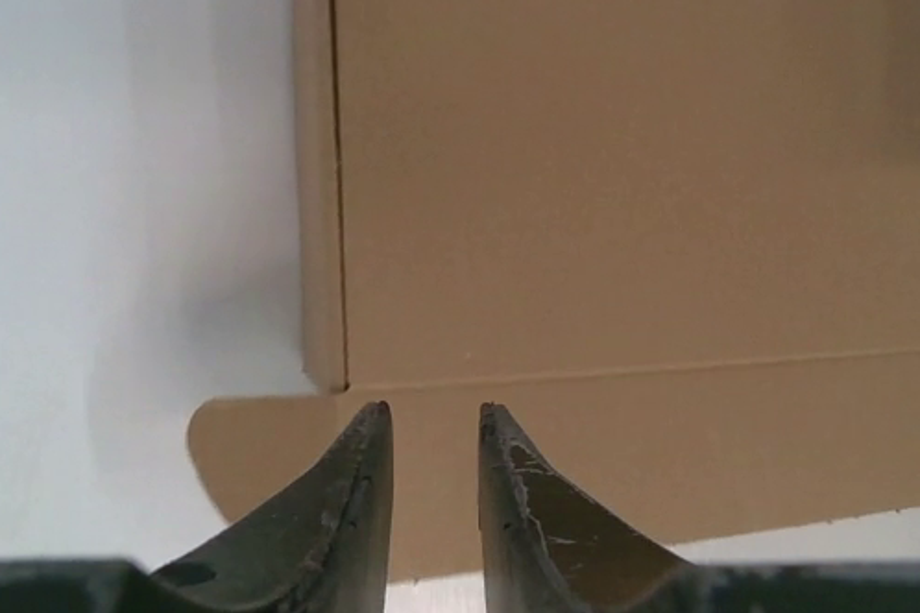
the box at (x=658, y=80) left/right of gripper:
right
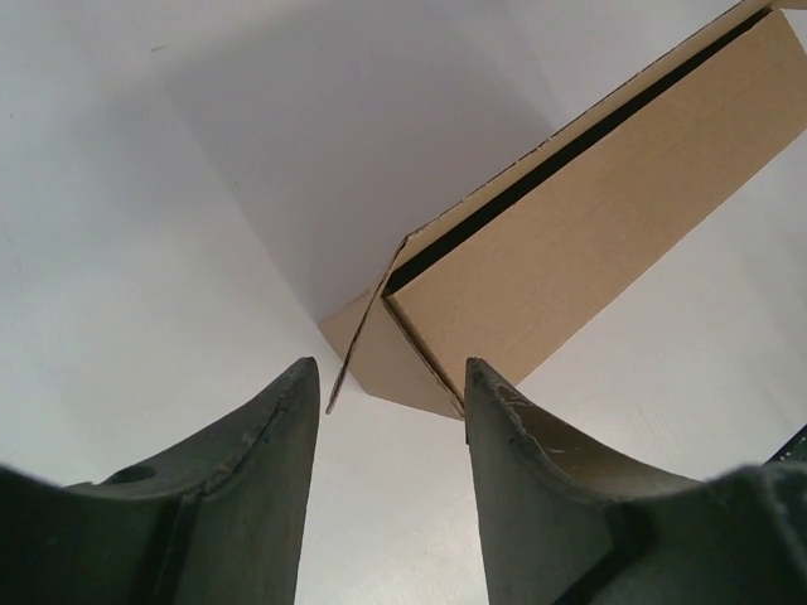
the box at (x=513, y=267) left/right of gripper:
right
